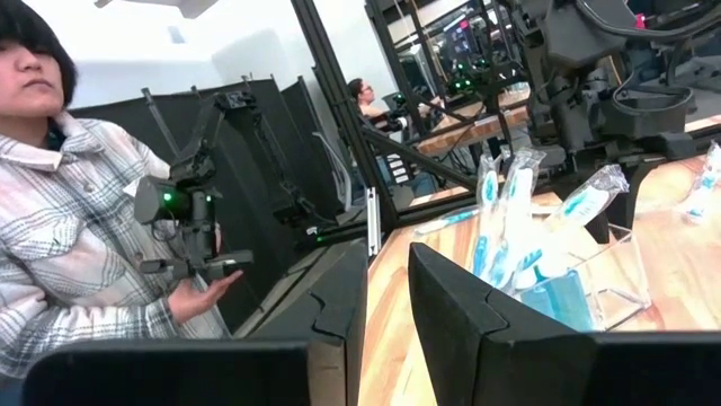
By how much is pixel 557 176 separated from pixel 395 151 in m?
0.432

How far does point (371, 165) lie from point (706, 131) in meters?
0.582

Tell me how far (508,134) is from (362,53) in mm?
2054

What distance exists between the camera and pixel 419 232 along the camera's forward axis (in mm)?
740

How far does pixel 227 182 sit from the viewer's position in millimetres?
2966

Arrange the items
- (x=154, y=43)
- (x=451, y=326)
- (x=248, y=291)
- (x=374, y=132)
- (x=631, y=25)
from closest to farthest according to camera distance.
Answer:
1. (x=451, y=326)
2. (x=631, y=25)
3. (x=374, y=132)
4. (x=248, y=291)
5. (x=154, y=43)

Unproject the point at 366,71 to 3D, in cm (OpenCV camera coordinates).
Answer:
(7.1, -115.1, 329.7)

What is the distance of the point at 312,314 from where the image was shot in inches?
2.56

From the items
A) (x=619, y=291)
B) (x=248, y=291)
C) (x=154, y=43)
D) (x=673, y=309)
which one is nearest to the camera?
(x=673, y=309)

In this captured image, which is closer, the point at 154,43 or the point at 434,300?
the point at 434,300

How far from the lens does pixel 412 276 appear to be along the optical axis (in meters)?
0.099

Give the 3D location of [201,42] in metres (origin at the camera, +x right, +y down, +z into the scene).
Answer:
(-1.687, -1.681, 3.894)

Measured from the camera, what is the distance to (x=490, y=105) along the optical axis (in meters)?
1.717

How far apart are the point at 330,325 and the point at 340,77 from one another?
0.746 metres

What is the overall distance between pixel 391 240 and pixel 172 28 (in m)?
4.038

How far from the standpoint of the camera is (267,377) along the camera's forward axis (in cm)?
3.6

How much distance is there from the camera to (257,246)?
3101mm

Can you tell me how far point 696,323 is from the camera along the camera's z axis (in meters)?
0.306

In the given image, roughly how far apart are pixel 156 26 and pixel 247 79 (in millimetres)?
1098

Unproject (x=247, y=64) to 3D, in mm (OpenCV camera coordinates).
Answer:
(-1160, -1401, 3800)

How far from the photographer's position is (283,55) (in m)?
3.691

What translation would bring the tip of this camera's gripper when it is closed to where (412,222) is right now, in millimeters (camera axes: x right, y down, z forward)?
(108, 32, 696)

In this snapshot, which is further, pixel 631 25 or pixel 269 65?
pixel 269 65

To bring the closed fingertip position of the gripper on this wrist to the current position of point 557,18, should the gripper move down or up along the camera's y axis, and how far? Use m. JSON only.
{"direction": "up", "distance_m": 0.170}

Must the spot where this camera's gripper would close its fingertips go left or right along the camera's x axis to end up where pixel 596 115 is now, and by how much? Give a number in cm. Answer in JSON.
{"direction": "right", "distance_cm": 21.1}

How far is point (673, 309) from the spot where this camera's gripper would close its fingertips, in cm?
35.8

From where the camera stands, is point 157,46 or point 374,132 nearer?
point 374,132
